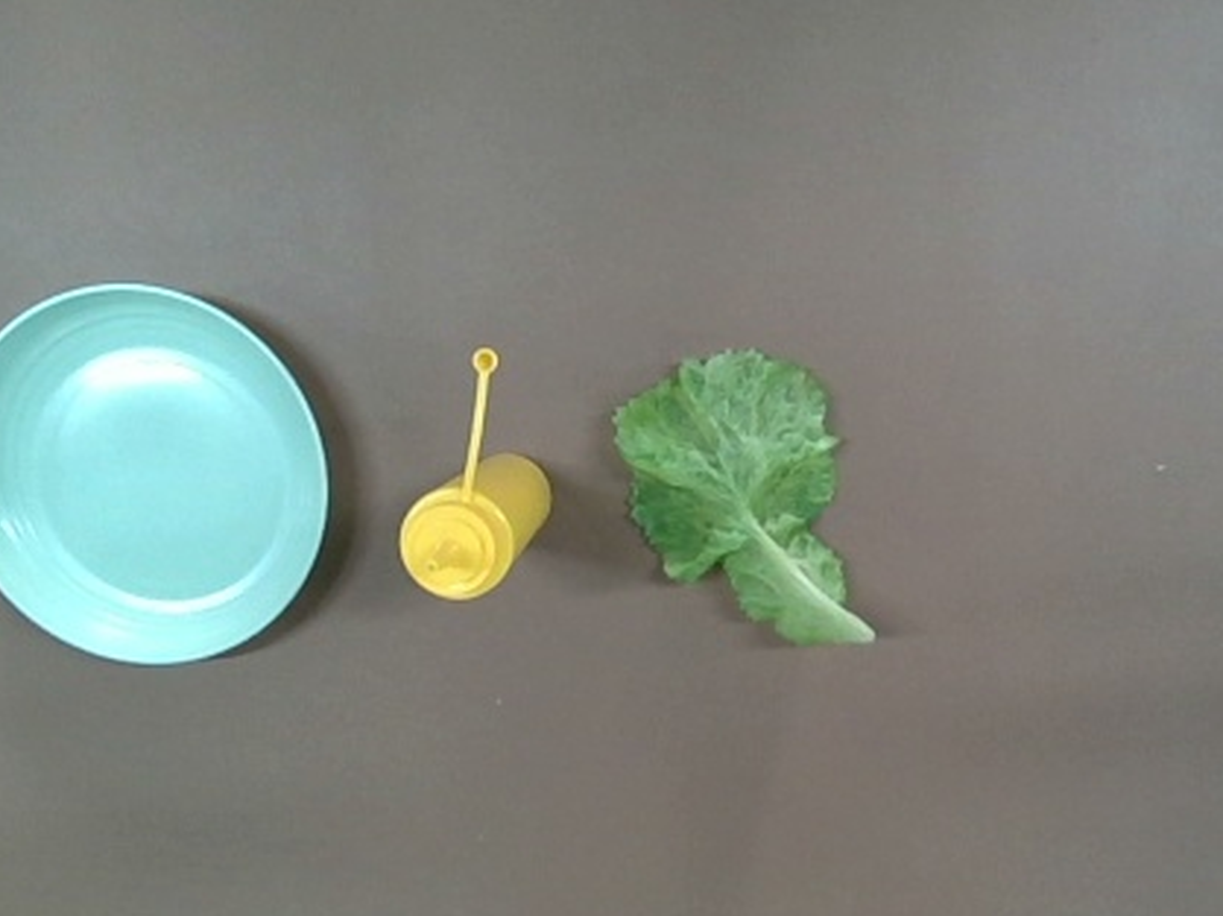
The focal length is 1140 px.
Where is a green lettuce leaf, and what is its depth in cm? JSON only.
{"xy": [724, 443], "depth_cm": 58.9}
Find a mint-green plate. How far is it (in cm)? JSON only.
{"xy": [133, 443], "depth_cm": 60.3}
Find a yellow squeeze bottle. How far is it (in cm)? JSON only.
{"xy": [472, 525], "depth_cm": 46.2}
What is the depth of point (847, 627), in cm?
58.8
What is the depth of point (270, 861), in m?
0.66
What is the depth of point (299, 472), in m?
0.60
